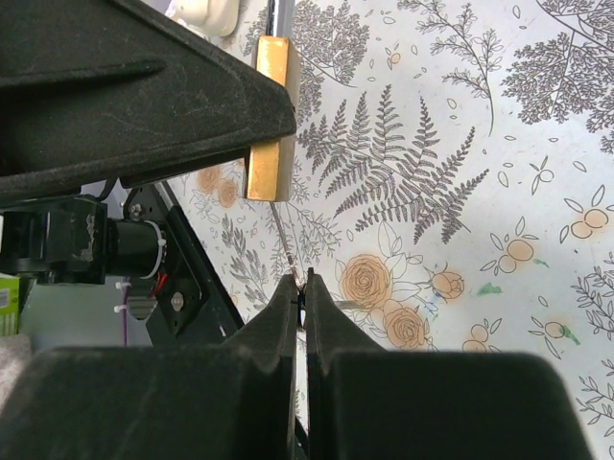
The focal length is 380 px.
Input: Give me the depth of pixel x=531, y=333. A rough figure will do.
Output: 8 inches
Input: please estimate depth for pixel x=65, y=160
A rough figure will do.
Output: 4 inches
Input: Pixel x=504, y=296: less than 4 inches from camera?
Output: No
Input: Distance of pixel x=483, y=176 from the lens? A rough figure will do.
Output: 9 inches
